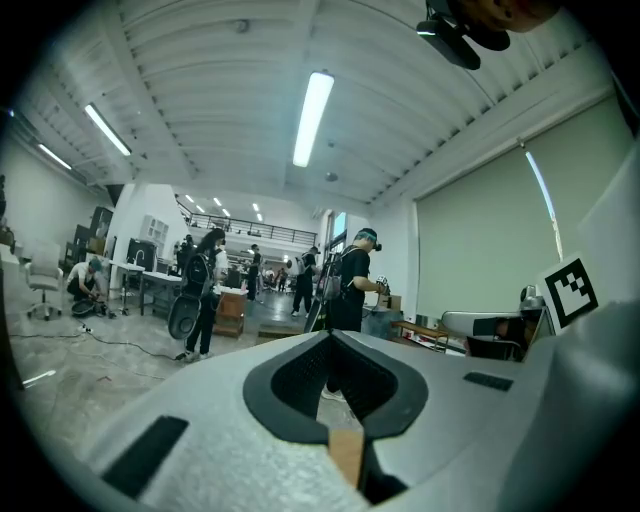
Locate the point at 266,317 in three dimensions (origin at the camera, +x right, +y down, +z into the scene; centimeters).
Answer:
(-110.7, 115.4, 264.4)

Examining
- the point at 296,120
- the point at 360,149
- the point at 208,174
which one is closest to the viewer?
the point at 296,120

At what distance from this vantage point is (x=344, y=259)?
1.252m

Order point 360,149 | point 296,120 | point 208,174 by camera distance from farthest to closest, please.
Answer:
point 208,174
point 360,149
point 296,120

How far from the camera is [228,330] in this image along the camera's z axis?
1.976 m

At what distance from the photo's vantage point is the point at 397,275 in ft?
7.107

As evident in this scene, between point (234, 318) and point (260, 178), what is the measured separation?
2.506 meters

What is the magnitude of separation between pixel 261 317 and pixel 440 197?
3519 millimetres

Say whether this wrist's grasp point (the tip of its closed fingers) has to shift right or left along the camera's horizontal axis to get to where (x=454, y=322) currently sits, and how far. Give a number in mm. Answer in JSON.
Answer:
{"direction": "right", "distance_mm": 156}

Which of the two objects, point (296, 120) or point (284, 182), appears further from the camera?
point (284, 182)

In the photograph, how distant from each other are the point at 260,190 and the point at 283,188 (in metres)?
0.450

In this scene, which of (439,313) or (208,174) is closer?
(439,313)

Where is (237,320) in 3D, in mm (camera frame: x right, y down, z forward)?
(-1378, 1009, 2087)

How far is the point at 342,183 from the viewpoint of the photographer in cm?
256.9

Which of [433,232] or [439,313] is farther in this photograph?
[433,232]

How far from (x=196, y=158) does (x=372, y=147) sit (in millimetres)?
2866

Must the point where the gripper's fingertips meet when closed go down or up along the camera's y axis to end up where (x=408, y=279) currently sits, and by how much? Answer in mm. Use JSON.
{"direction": "down", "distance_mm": 269}

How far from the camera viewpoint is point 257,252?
381.5cm

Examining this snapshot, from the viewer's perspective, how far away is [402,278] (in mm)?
2053

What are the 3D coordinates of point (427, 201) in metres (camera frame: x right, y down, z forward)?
(1.557, -0.841, 1.983)

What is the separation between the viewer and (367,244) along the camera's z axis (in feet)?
4.372

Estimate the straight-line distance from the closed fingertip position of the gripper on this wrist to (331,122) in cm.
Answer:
205.6

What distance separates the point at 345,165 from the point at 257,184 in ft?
5.471

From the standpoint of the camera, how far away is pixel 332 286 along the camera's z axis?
1.159 metres

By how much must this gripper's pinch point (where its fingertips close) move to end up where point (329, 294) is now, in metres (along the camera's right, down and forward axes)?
(0.025, 0.242, 1.043)

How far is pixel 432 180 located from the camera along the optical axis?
171.5 centimetres

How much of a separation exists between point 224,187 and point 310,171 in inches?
67.10
